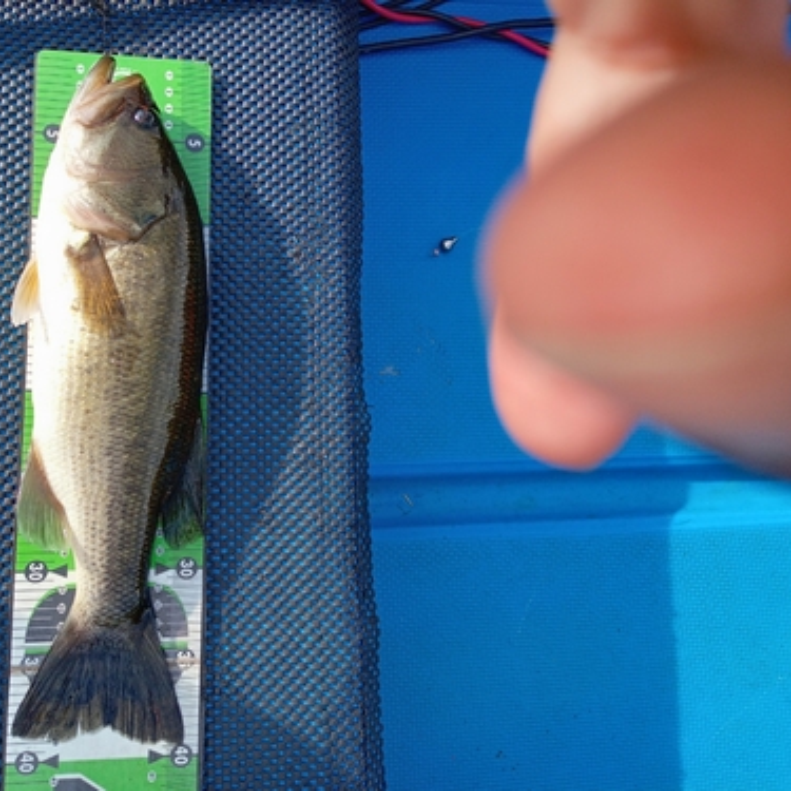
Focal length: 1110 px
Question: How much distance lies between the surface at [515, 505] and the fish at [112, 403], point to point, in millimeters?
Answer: 332 mm.

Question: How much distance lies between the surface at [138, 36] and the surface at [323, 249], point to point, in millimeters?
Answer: 176 mm.

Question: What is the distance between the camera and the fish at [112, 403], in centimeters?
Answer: 62.5 cm.

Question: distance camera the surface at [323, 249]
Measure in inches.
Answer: 27.7 in.

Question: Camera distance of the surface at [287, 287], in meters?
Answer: 0.697 m.

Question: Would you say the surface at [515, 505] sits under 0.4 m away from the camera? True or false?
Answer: False.

